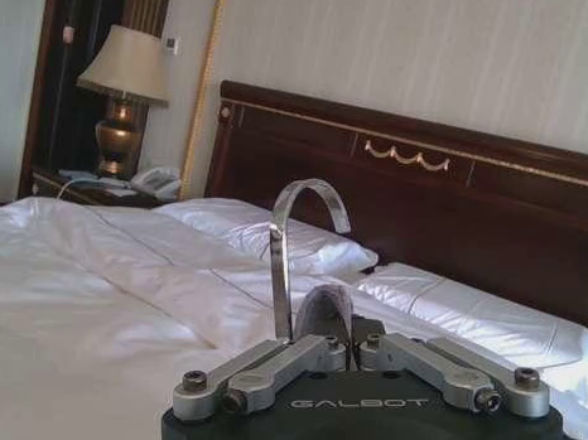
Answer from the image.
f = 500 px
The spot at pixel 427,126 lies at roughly 1.84 m from the camera.
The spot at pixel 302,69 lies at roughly 2.21 m from the camera.
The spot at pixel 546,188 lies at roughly 1.61 m from the camera.
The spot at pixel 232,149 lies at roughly 2.38 m from the camera.
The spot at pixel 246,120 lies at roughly 2.33 m from the camera.
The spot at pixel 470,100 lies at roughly 1.80 m from the camera.
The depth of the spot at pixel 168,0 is 2.67 m.
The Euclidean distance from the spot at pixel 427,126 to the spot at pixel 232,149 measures 0.96 m.
